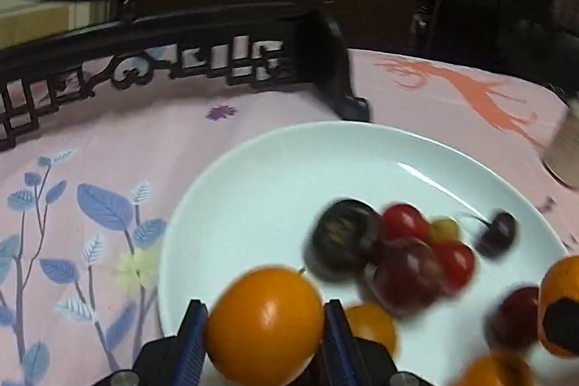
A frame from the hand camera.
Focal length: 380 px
Of the two, the smooth orange fruit at pixel (267,321) and the white plate, which is closest to the camera?
=> smooth orange fruit
Give your best guess for how wide the smooth orange fruit at pixel (267,321) is. Use meters. Number only.
=> 0.032
